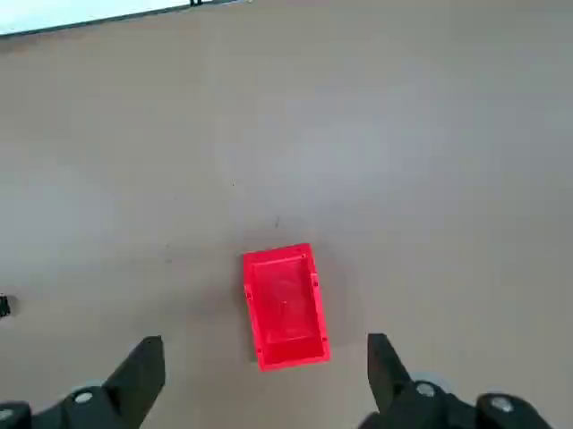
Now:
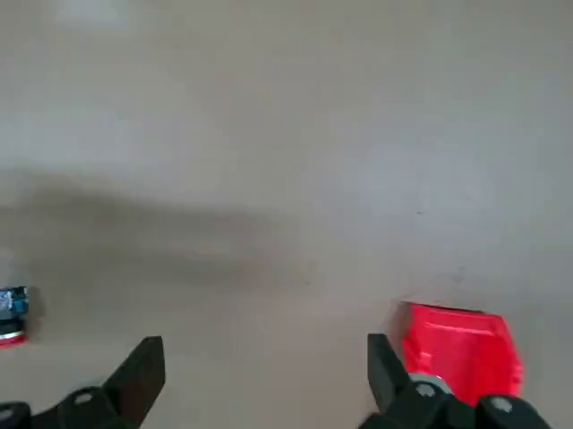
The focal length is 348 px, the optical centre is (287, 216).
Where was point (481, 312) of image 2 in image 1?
[299, 244]
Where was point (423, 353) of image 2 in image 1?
[245, 285]
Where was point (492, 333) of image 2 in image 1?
[301, 256]
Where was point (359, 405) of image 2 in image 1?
[234, 341]
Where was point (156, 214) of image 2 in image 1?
[35, 245]
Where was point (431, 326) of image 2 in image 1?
[254, 265]
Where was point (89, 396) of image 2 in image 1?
on the gripper
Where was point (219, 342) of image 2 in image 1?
[115, 328]
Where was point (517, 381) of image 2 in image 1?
[317, 284]
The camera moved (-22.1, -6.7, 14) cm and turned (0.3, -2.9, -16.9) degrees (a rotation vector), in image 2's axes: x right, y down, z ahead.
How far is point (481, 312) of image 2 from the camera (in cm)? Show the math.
Match in image 1: (299, 244)
Lens distortion: small
Corrected for the turn = (299, 244) rotated by (-0.3, 2.9, 16.9) degrees = (307, 251)
Disparity in x = 307 − 481 = -174 px
Pixels from centre = 307 − 287 = 20 px
Depth = (focal length × move right − pixels from centre × move ahead) ÷ disparity = (348 × (-22.1) − 20 × 14) ÷ (-174) = (-7690.8 − 280) ÷ (-174) = -7970.8 ÷ (-174) = 45.8 cm
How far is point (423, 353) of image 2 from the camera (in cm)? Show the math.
Match in image 1: (245, 285)
Lens distortion: small
Corrected for the turn = (245, 285) rotated by (-0.3, 2.9, 16.9) degrees = (244, 274)
Disparity in x = 244 − 423 = -179 px
Pixels from centre = 244 − 287 = -43 px
Depth = (focal length × move right − pixels from centre × move ahead) ÷ disparity = (348 × (-22.1) − (-43) × 14) ÷ (-179) = (-7690.8 − (-602)) ÷ (-179) = -7088.8 ÷ (-179) = 39.6 cm
